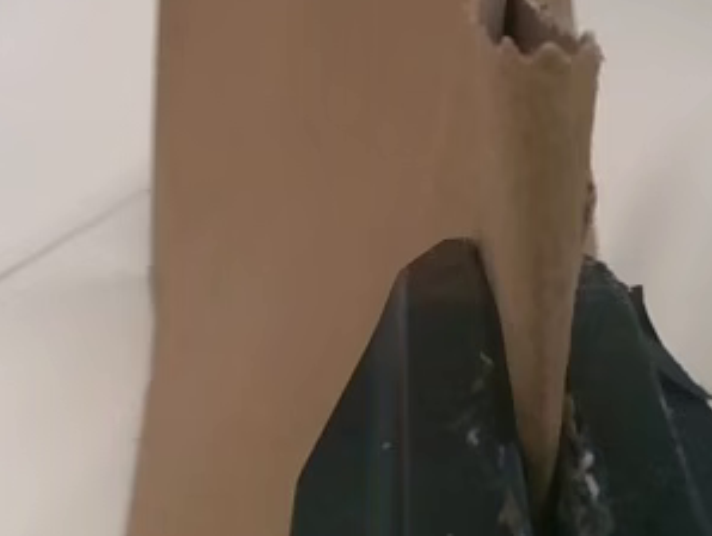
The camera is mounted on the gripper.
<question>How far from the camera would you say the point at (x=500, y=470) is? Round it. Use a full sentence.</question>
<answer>Measured from the camera, the point at (x=500, y=470) is 6 centimetres away.</answer>
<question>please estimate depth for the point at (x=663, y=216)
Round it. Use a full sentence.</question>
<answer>The depth of the point at (x=663, y=216) is 33 centimetres.</answer>
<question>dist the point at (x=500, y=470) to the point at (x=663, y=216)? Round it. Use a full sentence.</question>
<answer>The estimated distance from the point at (x=663, y=216) to the point at (x=500, y=470) is 29 centimetres.</answer>
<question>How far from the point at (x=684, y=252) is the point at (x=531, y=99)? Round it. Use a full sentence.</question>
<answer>A string stretched from the point at (x=531, y=99) to the point at (x=684, y=252) would measure 27 centimetres.</answer>
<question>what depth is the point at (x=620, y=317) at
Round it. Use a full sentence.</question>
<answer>Measured from the camera, the point at (x=620, y=317) is 7 centimetres away.</answer>
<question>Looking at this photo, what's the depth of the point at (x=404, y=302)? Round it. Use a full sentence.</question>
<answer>The depth of the point at (x=404, y=302) is 7 centimetres.</answer>
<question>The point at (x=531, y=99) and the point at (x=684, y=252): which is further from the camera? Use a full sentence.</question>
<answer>From the camera's viewpoint, the farther of the point at (x=531, y=99) and the point at (x=684, y=252) is the point at (x=684, y=252).</answer>
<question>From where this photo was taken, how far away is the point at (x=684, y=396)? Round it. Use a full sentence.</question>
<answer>Relative to the camera, the point at (x=684, y=396) sits at a depth of 7 centimetres.</answer>
